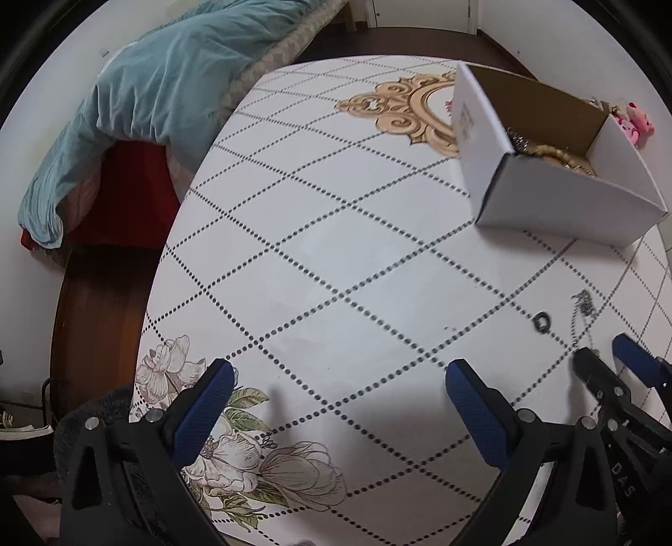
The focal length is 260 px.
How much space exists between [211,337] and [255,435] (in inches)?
2.91

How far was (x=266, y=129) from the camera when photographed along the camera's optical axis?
23.2 centimetres

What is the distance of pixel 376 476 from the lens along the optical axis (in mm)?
119

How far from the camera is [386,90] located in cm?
22.5

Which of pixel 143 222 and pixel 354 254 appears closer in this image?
pixel 354 254

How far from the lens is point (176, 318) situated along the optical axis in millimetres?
175

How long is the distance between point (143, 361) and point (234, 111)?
313 mm

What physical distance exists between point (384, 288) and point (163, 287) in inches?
7.23

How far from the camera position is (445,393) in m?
0.129

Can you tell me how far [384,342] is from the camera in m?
0.144

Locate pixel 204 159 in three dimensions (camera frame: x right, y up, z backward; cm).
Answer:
(-14.9, 14.1, -23.6)

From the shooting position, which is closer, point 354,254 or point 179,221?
point 354,254

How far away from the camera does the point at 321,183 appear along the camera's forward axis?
19.0 cm

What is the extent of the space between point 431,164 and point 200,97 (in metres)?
0.277

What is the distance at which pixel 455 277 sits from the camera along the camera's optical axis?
0.487 ft

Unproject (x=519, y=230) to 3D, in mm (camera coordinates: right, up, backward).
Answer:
(130, 40, -150)

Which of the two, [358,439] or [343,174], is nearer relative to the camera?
[358,439]
